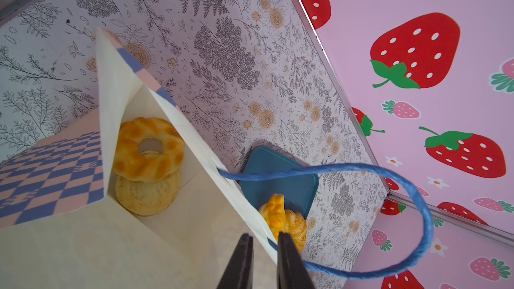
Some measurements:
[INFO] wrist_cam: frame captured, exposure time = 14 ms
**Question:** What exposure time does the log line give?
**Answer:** The log line gives an exposure time of 14 ms.

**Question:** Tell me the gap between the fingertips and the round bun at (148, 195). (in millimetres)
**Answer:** 270

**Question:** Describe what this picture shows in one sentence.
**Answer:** An open cream-coloured bag with blue checks and a blue handle holds bread-like items, beside a dark blue tray with a golden item on it, on a plant-patterned surface next to a pink strawberry print.

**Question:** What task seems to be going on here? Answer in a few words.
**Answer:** Packing bread into a bag

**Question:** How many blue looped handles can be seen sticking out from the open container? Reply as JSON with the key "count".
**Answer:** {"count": 1}

